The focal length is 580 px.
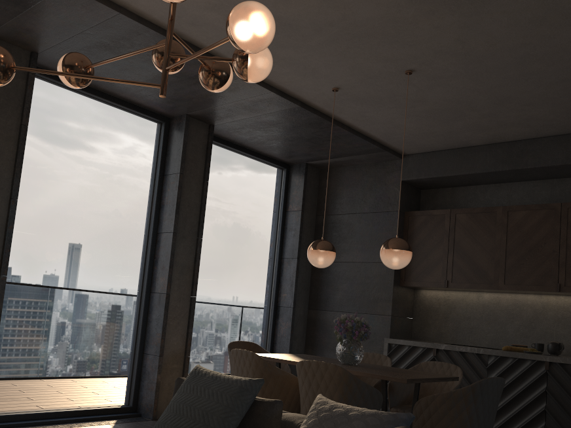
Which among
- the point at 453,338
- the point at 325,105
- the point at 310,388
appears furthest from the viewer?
the point at 453,338

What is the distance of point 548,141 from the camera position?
569 cm

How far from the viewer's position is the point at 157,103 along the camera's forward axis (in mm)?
5622

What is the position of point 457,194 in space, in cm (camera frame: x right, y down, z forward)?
(198, -23, 673)

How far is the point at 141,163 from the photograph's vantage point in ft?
18.9

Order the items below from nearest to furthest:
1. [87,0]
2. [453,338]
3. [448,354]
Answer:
[87,0] → [448,354] → [453,338]

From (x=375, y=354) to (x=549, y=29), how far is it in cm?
293

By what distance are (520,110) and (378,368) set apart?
2611 mm

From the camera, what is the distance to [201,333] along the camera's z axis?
245 inches

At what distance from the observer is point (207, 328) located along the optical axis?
6295mm

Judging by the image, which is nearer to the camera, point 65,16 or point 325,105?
point 65,16

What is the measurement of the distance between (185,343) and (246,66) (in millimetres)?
3718

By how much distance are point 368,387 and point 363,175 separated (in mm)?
3871

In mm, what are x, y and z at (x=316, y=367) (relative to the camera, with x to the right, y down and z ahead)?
(194, 958, 3557)

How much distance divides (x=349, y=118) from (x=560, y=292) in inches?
103

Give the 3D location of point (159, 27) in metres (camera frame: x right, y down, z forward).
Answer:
(-0.90, -1.33, 4.21)

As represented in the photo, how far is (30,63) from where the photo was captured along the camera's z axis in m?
4.68

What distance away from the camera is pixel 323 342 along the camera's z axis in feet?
22.8

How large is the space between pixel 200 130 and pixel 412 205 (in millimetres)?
2639

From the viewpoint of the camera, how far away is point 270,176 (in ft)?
23.6

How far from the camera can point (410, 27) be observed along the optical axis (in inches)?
154

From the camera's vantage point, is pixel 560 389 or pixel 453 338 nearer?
pixel 560 389

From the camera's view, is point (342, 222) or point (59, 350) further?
point (342, 222)
